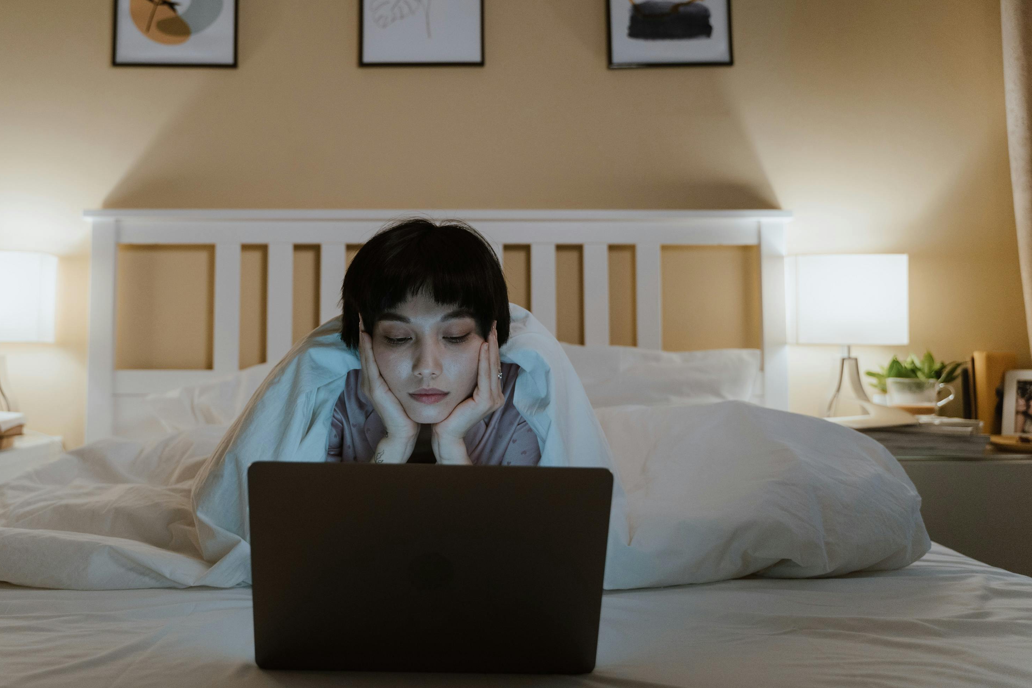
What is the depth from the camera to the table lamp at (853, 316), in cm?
193.0
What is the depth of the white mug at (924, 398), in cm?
187.1
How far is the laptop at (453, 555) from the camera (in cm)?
60.7
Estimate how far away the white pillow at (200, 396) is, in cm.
177.5
